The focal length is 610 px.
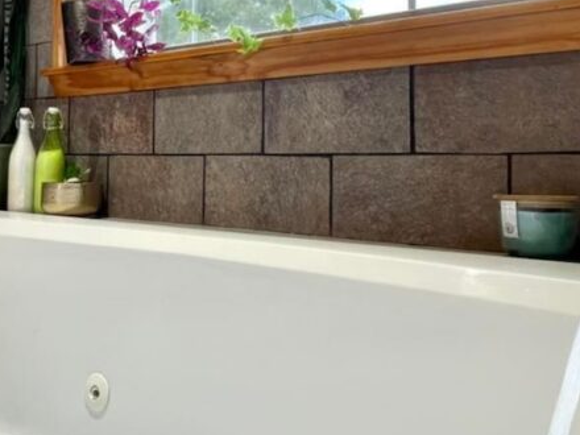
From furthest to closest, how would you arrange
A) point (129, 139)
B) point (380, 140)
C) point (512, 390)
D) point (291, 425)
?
point (129, 139) → point (380, 140) → point (291, 425) → point (512, 390)

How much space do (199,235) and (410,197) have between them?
400 millimetres

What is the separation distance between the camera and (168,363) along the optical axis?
1053mm

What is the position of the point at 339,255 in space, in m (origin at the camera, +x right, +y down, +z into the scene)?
(0.07, 0.05, 0.92)

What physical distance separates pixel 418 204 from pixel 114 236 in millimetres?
572

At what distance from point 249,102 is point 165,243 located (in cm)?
42

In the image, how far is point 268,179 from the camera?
134 cm

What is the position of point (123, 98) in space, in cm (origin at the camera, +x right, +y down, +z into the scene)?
(-44, -32, 157)

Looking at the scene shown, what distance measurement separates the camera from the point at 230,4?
1.50 meters

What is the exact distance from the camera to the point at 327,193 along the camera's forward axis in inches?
49.5

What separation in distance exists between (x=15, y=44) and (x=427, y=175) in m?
1.29

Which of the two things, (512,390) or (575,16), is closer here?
(512,390)

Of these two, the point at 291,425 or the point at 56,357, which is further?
the point at 56,357

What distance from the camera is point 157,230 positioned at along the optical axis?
114 cm

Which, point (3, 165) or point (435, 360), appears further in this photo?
point (3, 165)

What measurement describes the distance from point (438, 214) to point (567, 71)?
1.07 ft

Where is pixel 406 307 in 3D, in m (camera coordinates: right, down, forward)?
(0.15, 0.12, 0.84)

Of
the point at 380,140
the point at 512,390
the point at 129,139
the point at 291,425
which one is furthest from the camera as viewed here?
the point at 129,139

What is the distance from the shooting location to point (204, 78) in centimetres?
139

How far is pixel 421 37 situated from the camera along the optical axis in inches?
43.8

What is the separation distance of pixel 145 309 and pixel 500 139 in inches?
27.1

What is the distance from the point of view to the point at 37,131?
5.83 ft

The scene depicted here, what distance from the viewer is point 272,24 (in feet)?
4.61
